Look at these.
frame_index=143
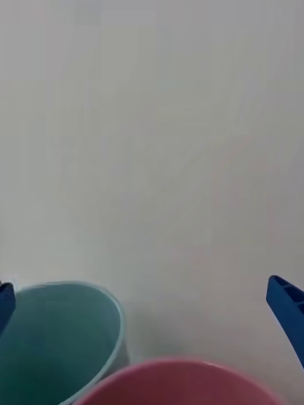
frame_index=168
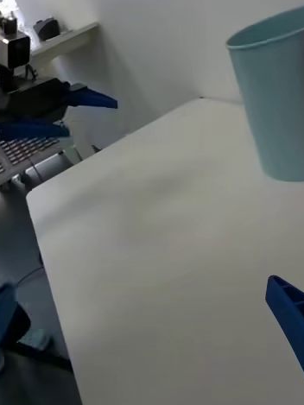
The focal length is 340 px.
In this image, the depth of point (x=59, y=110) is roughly fifty-one centimetres.
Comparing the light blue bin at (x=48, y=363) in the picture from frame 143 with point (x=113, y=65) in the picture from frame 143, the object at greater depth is the light blue bin at (x=48, y=363) in the picture from frame 143.
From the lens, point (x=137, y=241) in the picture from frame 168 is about fifty-five centimetres away.
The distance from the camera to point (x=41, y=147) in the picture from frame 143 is forty-eight centimetres.
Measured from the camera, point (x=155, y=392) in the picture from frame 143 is twenty-seven centimetres away.
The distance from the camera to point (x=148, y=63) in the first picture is thirty-two centimetres.
